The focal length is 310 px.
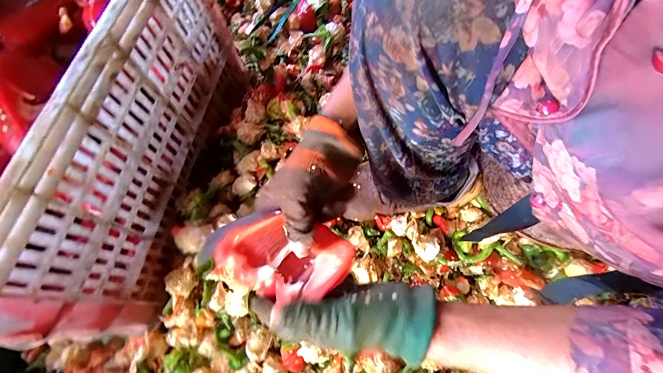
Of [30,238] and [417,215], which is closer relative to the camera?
[30,238]

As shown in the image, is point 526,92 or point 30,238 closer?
point 526,92

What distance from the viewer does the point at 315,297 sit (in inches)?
10.17

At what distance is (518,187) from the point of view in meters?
0.415

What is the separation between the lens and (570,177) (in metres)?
0.181

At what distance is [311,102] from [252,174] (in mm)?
140

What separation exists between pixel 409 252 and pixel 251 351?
0.879ft

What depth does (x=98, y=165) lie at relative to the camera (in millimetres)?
304

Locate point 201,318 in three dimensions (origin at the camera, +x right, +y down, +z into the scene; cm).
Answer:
(-17.7, 18.1, 42.9)

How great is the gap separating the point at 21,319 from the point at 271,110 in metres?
0.343

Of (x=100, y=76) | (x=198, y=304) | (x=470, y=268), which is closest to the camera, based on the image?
(x=100, y=76)

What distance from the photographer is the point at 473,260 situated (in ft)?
1.547

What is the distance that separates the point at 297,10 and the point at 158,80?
0.300m

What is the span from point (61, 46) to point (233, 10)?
0.277 metres

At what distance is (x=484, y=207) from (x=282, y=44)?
44.5 centimetres

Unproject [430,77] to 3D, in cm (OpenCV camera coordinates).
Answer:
(5.9, -6.5, 18.7)

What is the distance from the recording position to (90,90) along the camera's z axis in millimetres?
269

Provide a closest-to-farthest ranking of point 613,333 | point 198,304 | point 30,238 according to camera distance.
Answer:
point 613,333 < point 30,238 < point 198,304

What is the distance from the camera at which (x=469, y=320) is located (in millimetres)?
237

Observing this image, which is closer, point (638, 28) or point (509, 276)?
point (638, 28)

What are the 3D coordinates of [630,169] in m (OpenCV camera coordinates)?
(0.131, -0.007, 0.138)

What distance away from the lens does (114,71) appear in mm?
288

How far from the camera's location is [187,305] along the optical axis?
432 millimetres
